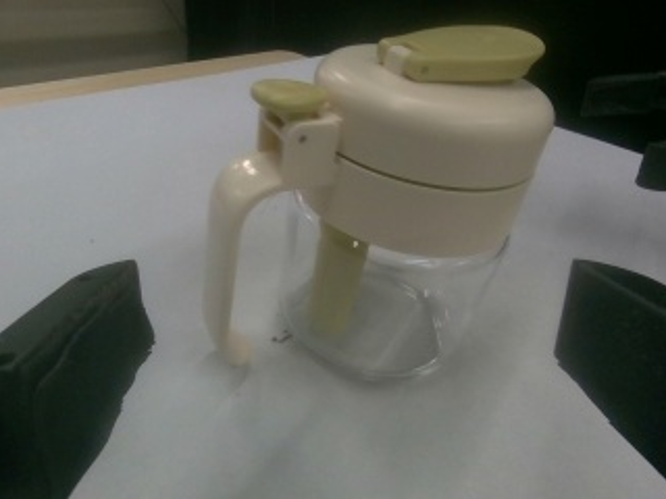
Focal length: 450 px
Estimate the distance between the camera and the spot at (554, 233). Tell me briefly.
318mm.

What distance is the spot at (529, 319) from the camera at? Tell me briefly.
Roughly 242mm from the viewpoint.

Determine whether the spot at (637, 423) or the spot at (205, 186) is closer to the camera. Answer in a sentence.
I'd say the spot at (637, 423).

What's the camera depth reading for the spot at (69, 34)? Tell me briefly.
Depth: 1329mm.

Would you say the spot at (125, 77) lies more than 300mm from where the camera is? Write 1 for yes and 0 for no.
1

